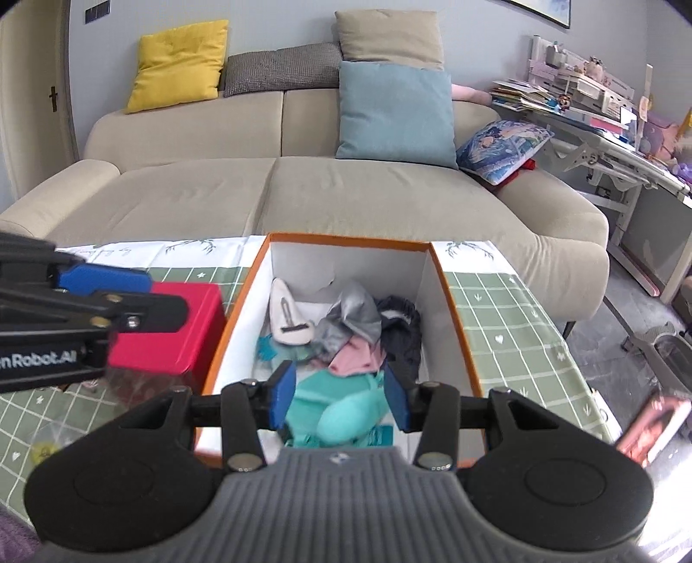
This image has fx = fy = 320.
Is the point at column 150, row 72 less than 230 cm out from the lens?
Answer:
yep
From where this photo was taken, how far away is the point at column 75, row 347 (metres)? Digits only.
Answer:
0.082
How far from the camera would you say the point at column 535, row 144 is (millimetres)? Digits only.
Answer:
850
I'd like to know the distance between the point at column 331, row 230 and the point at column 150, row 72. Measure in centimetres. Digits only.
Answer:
112.9
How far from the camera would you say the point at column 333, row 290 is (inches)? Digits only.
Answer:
17.2
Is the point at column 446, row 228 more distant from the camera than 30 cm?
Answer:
yep
